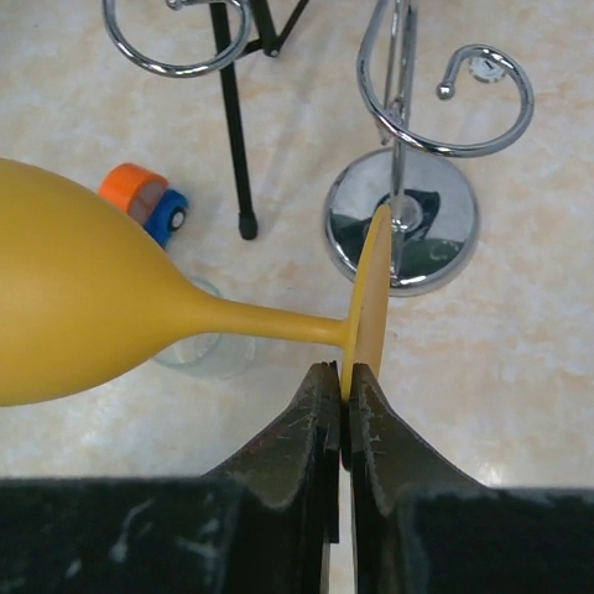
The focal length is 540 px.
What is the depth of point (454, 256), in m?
0.485
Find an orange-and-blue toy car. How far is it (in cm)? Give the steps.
Position in the image: (136, 191)
Opposite edges: (112, 169), (180, 227)
Apparent span = √((180 − 112)² + (227 − 169)²) = 89 px
Physical span ≈ 8.1 cm
Distance from the camera = focal length × physical span / apparent span = 540 × 8.1 / 89 = 49.1 cm
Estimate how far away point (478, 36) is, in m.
0.564
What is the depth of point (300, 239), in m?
0.516
